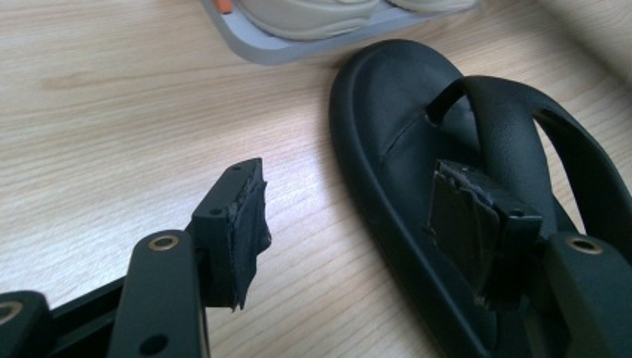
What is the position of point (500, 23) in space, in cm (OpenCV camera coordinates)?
(16.4, -13.9, 28.6)

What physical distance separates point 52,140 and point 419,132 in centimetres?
17.8

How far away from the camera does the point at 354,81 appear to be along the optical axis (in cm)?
17.6

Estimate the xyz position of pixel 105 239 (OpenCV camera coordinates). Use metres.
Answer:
(-0.085, 0.024, 0.129)

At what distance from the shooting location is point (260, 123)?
172 millimetres

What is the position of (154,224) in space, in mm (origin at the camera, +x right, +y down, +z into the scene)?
(-69, 19, 137)

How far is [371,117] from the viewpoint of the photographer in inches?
6.79

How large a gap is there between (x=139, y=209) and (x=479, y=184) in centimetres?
13.0

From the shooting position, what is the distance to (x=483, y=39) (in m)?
0.267

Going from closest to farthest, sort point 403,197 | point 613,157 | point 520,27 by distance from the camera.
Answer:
point 403,197 < point 613,157 < point 520,27

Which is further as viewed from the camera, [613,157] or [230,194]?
[613,157]

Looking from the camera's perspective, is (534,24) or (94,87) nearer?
(94,87)

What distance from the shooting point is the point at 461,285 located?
139 mm

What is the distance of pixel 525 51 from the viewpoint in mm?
281

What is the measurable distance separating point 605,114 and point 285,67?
284 mm

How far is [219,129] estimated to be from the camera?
0.163 metres

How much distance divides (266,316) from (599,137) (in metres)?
0.298

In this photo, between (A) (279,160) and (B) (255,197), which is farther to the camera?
(A) (279,160)

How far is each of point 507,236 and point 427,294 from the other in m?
0.076

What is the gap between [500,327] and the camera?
0.128 meters

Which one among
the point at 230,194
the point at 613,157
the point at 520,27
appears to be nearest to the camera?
the point at 230,194

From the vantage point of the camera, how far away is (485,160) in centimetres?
14.0

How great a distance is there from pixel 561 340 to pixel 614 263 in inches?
0.70
